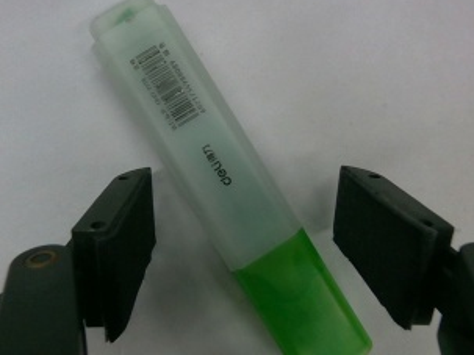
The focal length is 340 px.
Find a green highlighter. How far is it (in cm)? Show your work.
Location: (154, 66)
Edges: (194, 208), (263, 165)
Apparent size = √((263 − 194)² + (208 − 165)²) = 81 px
Physical size ≈ 2.3 cm
Depth = focal length × physical size ÷ apparent size = 340 × 2.3 ÷ 81 = 9.7 cm
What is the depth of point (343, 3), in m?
0.12
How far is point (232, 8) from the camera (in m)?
0.11
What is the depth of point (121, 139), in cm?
10.9
